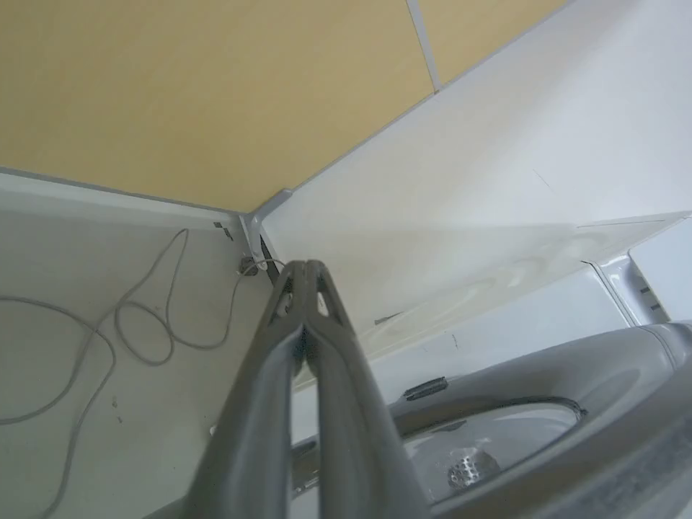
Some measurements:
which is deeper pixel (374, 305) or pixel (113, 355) pixel (374, 305)
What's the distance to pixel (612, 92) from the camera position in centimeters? 89.9
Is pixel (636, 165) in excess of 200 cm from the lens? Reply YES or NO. NO
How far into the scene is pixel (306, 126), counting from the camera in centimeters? 81.2
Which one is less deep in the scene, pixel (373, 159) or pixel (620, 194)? pixel (620, 194)
